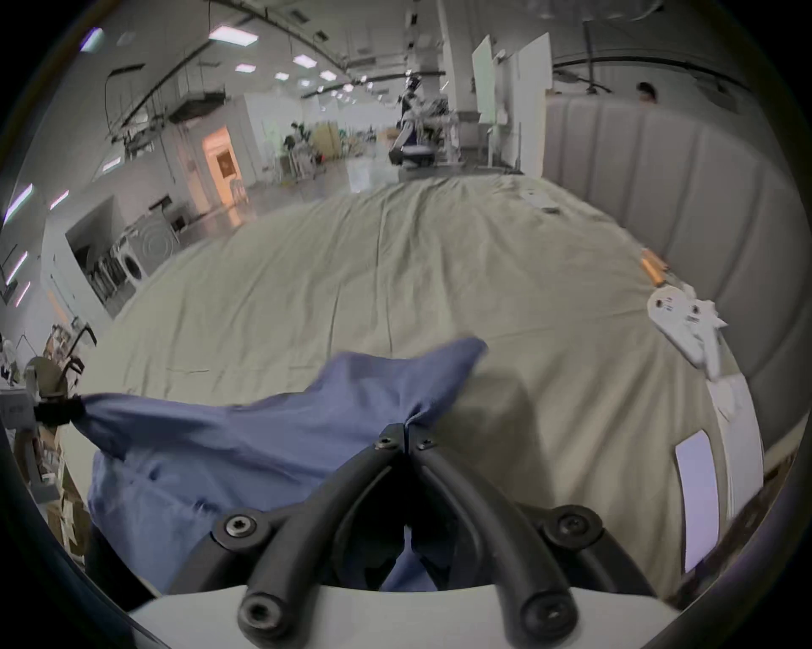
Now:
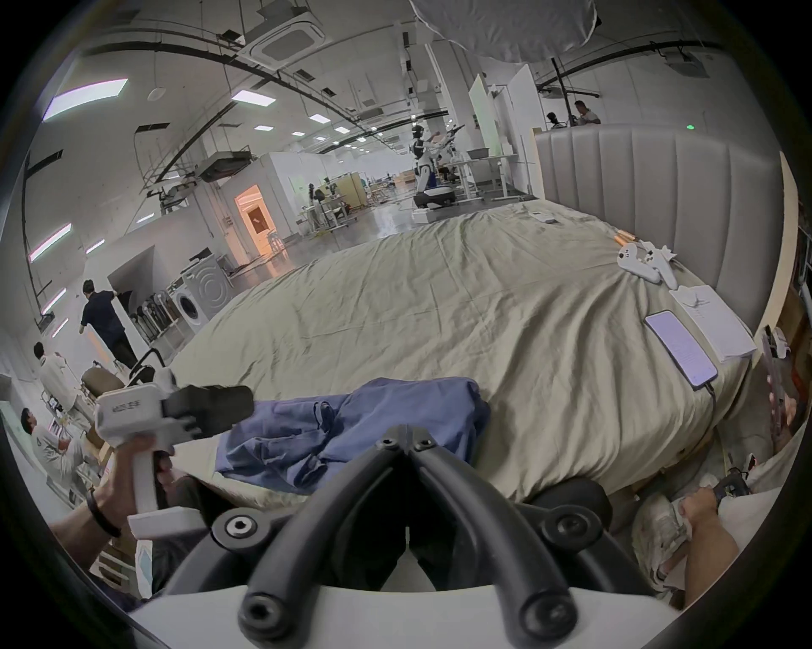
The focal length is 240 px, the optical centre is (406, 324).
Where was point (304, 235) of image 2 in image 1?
[270, 183]
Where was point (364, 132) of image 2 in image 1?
[353, 80]
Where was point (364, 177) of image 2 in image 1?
[344, 128]
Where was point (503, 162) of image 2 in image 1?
[494, 130]
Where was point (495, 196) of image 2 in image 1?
[478, 164]
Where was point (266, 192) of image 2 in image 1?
[235, 135]
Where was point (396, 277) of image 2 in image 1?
[298, 273]
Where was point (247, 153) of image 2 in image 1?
[221, 94]
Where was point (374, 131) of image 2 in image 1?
[364, 81]
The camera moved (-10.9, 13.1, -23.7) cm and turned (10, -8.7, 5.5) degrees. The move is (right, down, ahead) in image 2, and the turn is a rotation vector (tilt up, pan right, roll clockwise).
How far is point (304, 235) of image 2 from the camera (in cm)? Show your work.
Match in image 1: (270, 183)
Lens distortion: too large to triangulate
Depth by eye ≈ 629.6 cm
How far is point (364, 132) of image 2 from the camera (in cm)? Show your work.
Match in image 1: (353, 80)
Lens distortion: too large to triangulate
Depth by eye ≈ 570.4 cm
